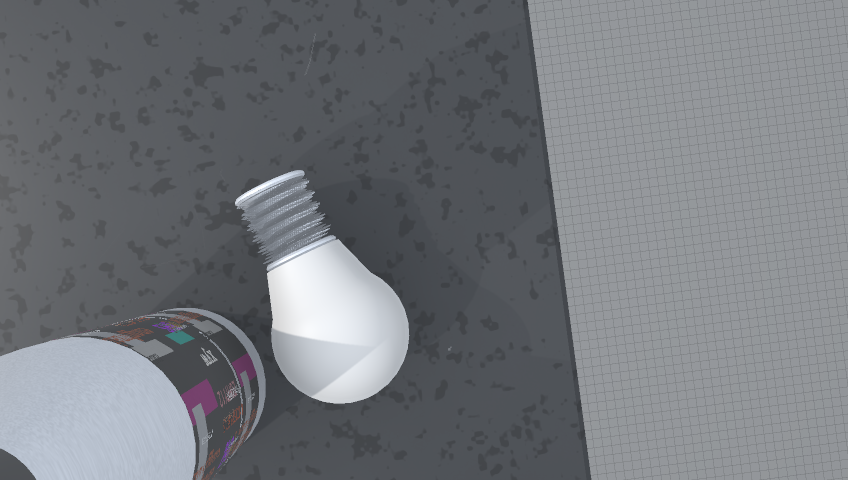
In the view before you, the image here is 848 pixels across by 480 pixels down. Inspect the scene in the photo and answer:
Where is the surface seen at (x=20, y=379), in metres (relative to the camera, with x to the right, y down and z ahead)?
(-0.086, 0.030, 0.211)

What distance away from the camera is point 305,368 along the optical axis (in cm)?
31.0

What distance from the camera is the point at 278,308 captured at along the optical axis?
1.042 ft

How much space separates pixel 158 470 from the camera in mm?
219

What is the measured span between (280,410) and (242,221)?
0.068 metres

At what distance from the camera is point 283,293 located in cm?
31.6

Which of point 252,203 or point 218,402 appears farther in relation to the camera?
point 252,203

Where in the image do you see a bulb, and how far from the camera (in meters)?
[323,299], 0.310 meters

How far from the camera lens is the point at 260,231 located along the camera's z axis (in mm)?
326

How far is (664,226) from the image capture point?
3.719 feet

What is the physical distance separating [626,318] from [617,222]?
0.110 meters

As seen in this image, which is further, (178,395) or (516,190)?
(516,190)

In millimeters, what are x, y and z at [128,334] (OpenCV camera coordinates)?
(-77, 25, 259)

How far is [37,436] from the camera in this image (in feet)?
0.642

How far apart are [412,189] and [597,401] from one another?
0.833 metres

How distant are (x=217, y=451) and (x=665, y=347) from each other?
926 millimetres

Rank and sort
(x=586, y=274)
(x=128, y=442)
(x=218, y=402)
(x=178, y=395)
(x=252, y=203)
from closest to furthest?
1. (x=128, y=442)
2. (x=178, y=395)
3. (x=218, y=402)
4. (x=252, y=203)
5. (x=586, y=274)

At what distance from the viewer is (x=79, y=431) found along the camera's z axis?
203 millimetres
